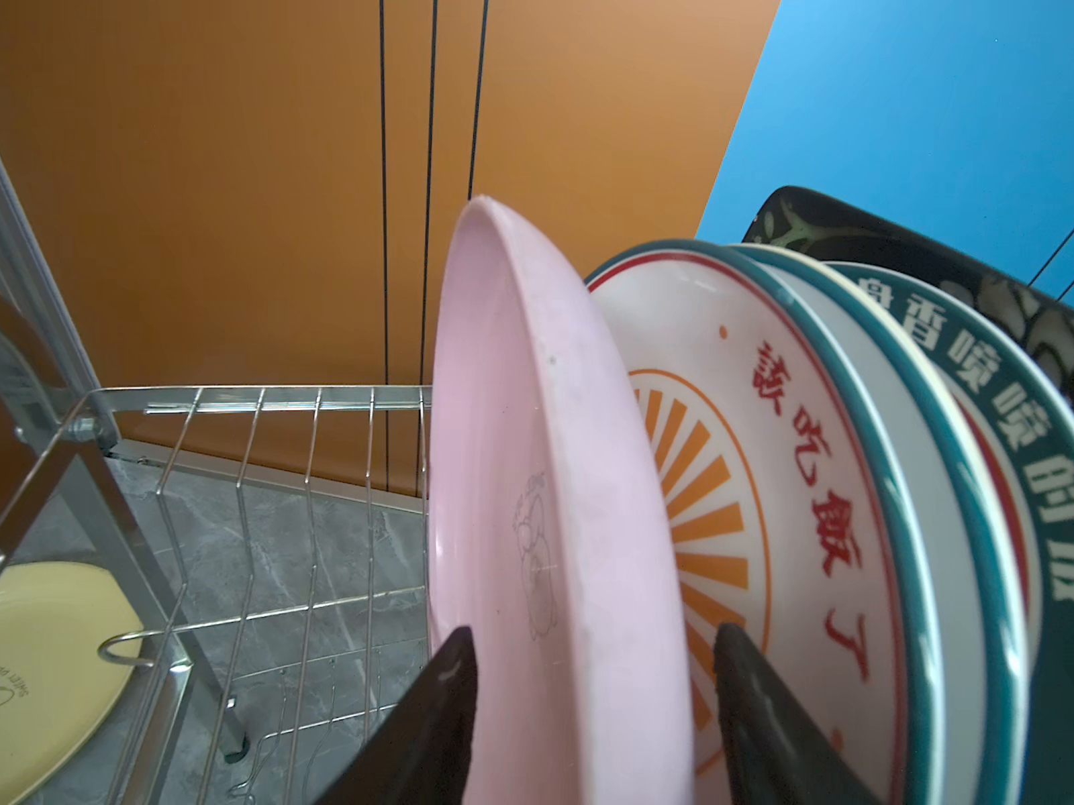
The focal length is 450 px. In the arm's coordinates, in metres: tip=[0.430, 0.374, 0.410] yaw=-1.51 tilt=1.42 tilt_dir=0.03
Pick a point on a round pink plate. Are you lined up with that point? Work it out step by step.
Round pink plate: at (560, 488)
Going straight down, the gripper lands at: (590, 648)
Error right in the picture ≈ -0.015 m
Error up in the picture ≈ -0.003 m
Picture right, in the arm's axes = (cos(yaw), sin(yaw)) = (cos(-1.51), sin(-1.51)) = (0.061, -0.998)
Picture up, in the arm's axes = (-sin(yaw), cos(yaw)) = (0.998, 0.061)
Move = error right × picture right + error up × picture up = -0.015 × (0.061, -0.998) + (-0.003) × (0.998, 0.061) = (-0.004, 0.015) m
Goal = tip + move = (0.430, 0.374) + (-0.004, 0.015) = (0.426, 0.389) m
Length of the move = √((-0.004)² + 0.015²) = 0.016 m
Lined up (within 0.02 m)? 0.016 < 0.02, so yes
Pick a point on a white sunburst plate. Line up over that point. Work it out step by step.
White sunburst plate: at (734, 488)
Going straight down, the gripper lands at: (590, 648)
Error right in the picture ≈ 0.036 m
Error up in the picture ≈ 0.037 m
Picture right, in the arm's axes = (cos(yaw), sin(yaw)) = (cos(-1.51), sin(-1.51)) = (0.061, -0.998)
Picture up, in the arm's axes = (-sin(yaw), cos(yaw)) = (0.998, 0.061)
Move = error right × picture right + error up × picture up = 0.036 × (0.061, -0.998) + 0.037 × (0.998, 0.061) = (0.039, -0.034) m
Goal = tip + move = (0.430, 0.374) + (0.039, -0.034) = (0.469, 0.340) m
Length of the move = √(0.039² + (-0.034)²) = 0.052 m
Lined up already (within 0.02 m)? 0.052 ≥ 0.02, so no
